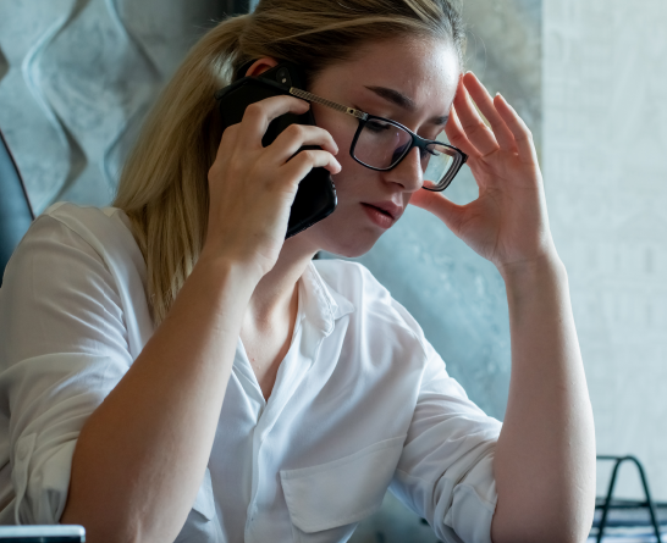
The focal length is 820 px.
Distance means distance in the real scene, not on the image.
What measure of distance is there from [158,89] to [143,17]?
0.43 feet

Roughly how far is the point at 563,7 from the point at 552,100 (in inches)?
8.3

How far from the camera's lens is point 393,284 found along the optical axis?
1449mm

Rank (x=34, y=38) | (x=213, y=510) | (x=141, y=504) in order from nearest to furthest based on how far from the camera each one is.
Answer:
(x=141, y=504), (x=213, y=510), (x=34, y=38)

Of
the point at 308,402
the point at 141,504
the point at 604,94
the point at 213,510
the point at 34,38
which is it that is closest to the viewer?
the point at 141,504

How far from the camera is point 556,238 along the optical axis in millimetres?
1798

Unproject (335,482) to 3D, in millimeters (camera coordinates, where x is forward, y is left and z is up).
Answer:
(1007, -2, -258)

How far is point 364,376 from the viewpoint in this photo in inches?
43.1

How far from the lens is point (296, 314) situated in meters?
1.13

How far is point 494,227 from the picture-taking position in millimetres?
1123

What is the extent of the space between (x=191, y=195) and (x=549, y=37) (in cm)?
111

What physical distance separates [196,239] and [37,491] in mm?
377

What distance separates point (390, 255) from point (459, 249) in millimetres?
138

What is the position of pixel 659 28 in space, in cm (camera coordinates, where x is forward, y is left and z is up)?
(195, -76, 57)

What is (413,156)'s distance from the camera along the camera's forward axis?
3.26 ft

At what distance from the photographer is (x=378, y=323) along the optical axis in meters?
1.18

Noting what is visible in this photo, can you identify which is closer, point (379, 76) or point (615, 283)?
point (379, 76)

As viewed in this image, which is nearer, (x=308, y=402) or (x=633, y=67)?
(x=308, y=402)

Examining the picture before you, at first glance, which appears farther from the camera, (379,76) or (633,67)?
(633,67)

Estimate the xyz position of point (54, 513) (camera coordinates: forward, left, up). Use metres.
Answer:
(0.67, 0.23, -0.20)

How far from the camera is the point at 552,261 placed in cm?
105

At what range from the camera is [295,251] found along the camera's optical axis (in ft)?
3.51

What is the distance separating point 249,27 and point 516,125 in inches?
14.9
